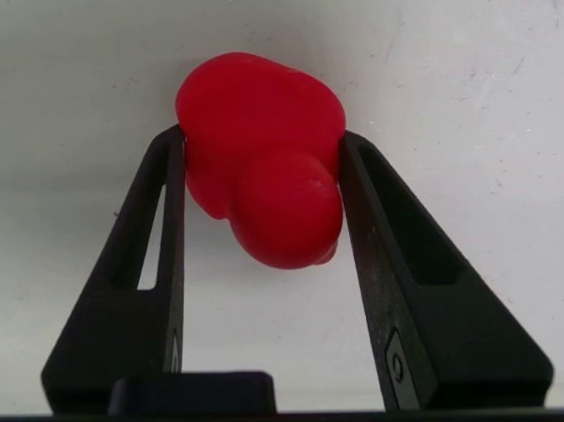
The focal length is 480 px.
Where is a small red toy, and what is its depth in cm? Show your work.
Location: (262, 115)
Endpoints: (255, 258), (262, 57)
Apparent span = √((262 - 255)² + (258 - 57)²) = 201 px
True span ≈ 5.4 cm
Depth = focal length × true span / apparent span = 480 × 5.4 / 201 = 12.9 cm
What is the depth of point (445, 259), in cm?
9.2
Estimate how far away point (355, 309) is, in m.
0.149
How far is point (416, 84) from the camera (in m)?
0.129
